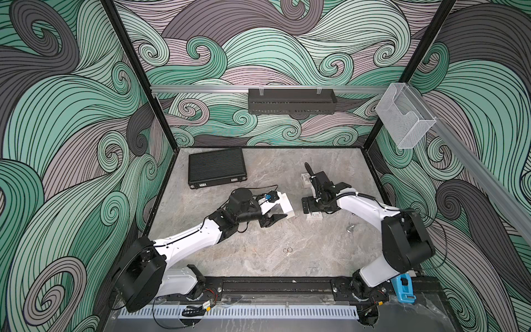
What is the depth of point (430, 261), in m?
0.806
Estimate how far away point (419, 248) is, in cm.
45.8
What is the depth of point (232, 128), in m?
1.182
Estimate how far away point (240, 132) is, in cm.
118.8
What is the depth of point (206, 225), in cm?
57.0
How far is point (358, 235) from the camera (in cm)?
88.8
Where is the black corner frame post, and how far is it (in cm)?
(158, 108), 104.3 cm
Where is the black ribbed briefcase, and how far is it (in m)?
(211, 168), 1.048 m
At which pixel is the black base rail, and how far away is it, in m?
(265, 288), 0.763 m
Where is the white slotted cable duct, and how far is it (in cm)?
(152, 311), 69.5 cm
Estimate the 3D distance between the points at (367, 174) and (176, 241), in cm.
101.2
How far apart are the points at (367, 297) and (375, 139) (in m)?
0.842
